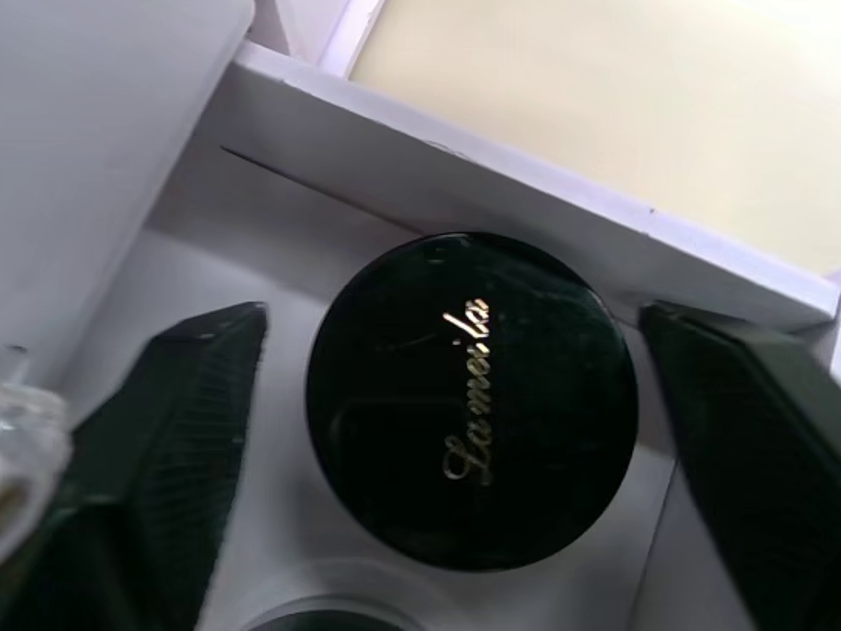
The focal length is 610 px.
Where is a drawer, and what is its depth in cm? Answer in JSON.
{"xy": [308, 173], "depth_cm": 11.7}
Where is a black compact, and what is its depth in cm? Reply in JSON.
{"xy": [472, 410], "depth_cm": 7.9}
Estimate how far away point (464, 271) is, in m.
0.08
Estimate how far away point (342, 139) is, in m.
0.10
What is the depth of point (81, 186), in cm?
6.5
